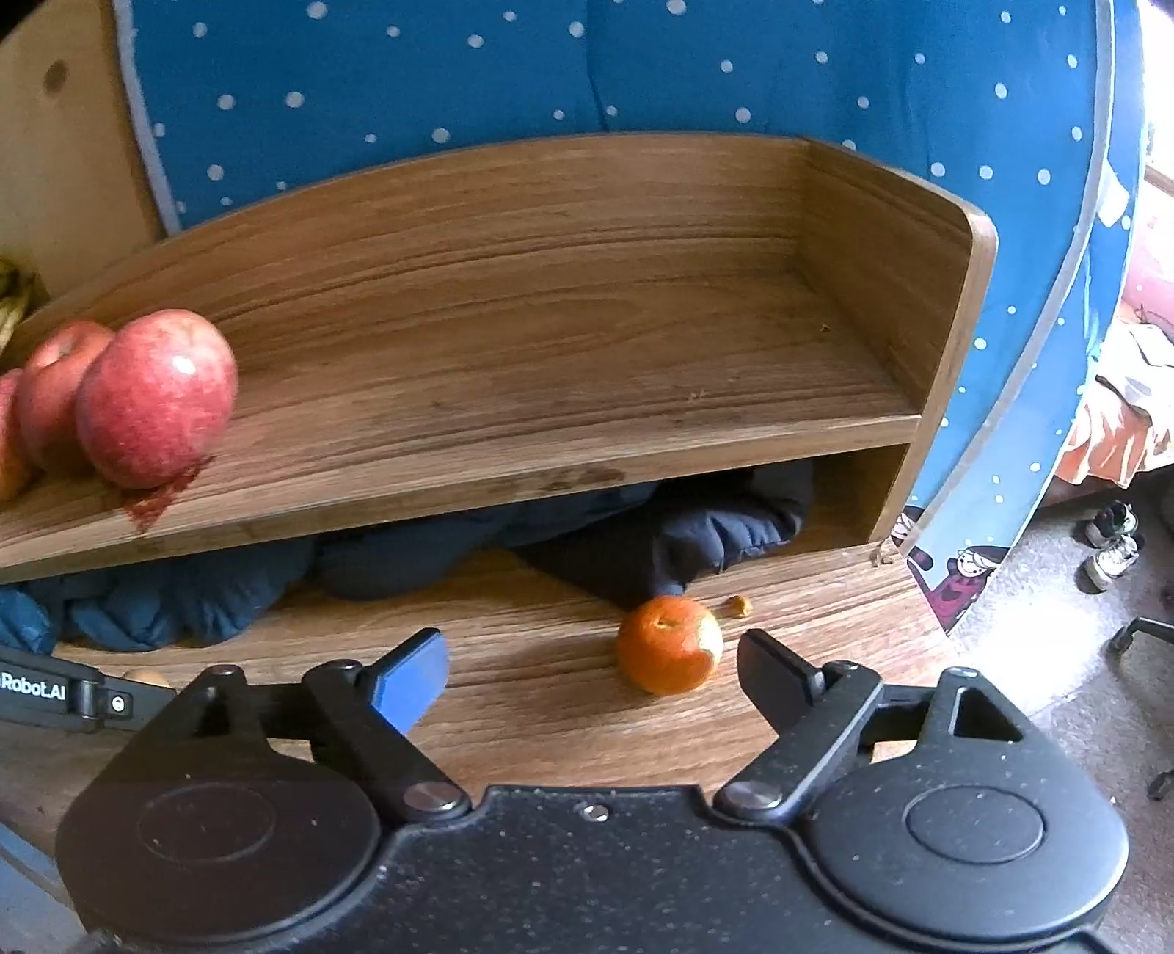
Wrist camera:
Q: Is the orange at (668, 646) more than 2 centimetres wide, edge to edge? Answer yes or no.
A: Yes
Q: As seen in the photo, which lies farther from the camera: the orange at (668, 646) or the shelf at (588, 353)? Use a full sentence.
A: Of the orange at (668, 646) and the shelf at (588, 353), the one sitting further away is the shelf.
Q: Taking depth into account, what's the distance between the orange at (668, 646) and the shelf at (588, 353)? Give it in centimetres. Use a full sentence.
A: From the orange at (668, 646) to the shelf at (588, 353) it is 10.3 centimetres.
